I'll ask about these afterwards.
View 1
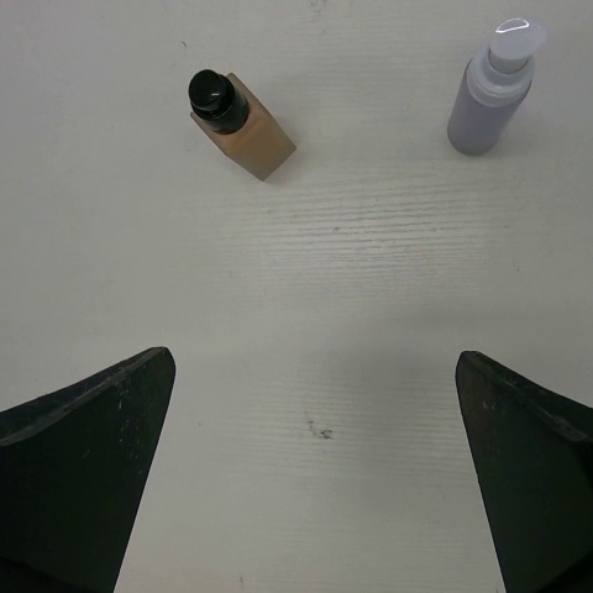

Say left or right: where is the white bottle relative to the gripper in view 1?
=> right
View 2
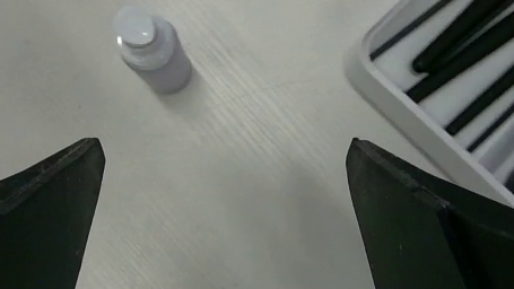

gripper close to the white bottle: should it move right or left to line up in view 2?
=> left
